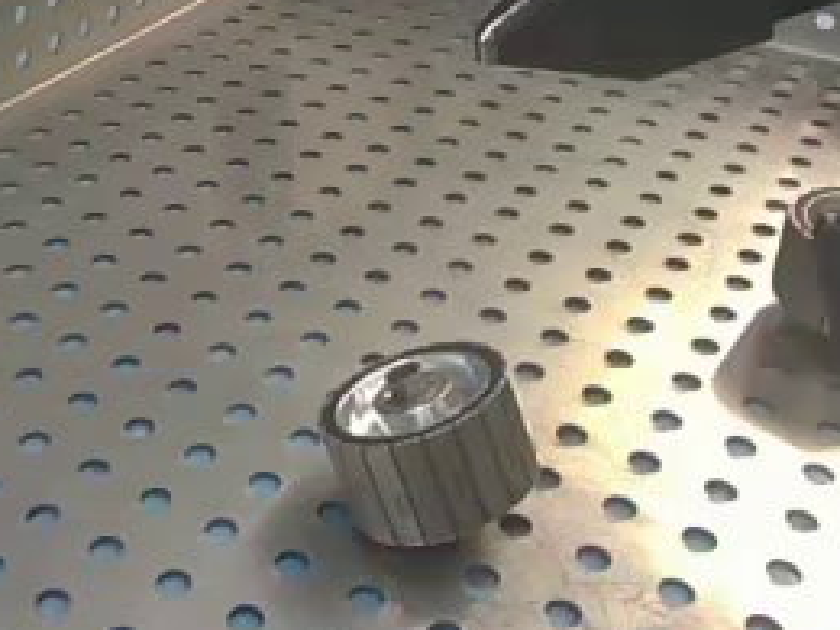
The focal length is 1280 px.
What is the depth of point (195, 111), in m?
0.381
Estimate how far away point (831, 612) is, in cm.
21.5
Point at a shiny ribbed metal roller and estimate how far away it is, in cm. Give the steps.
Position in the image: (424, 434)
Endpoints: (339, 481), (520, 413)
Size in the image = √((520 - 339)² + (481 - 413)²) = 193 px
Physical size ≈ 3.3 cm
Depth = focal length · physical size / size in the image = 1280 · 3.3 / 193 = 21.9 cm
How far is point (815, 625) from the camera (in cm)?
21.2
